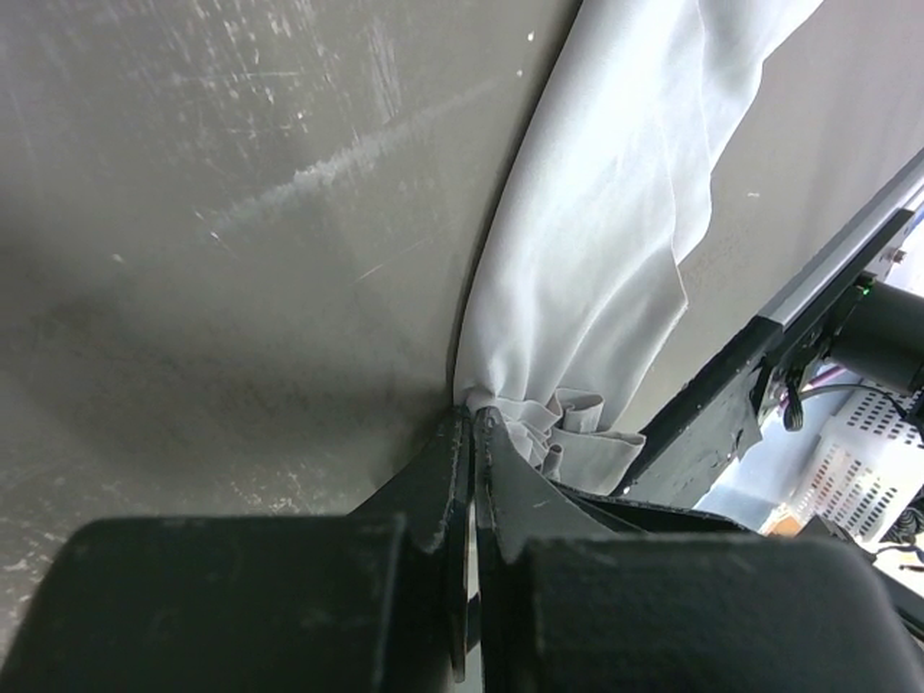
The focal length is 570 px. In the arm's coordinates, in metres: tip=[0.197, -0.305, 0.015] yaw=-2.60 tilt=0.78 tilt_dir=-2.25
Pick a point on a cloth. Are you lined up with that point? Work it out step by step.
Cloth: pixel (575, 302)
Spot straight below the gripper: (461, 411)
Gap right in the image ≈ 0.036 m
Gap up in the image ≈ 0.021 m
Image right, in the arm's axes = (cos(yaw), sin(yaw)) = (cos(-2.60), sin(-2.60)) = (-0.857, -0.516)
Image up, in the arm's axes = (-sin(yaw), cos(yaw)) = (0.516, -0.857)
Move = gap right · image right + gap up · image up = 0.036 · (-0.857, -0.516) + 0.021 · (0.516, -0.857) = (-0.020, -0.037) m
Target = tip + move = (0.197, -0.305) + (-0.020, -0.037) = (0.177, -0.342) m
Length of the move = √((-0.020)² + (-0.037)²) = 0.042 m
Lined up (within 0.02 m)? 0.042 ≥ 0.02, so no
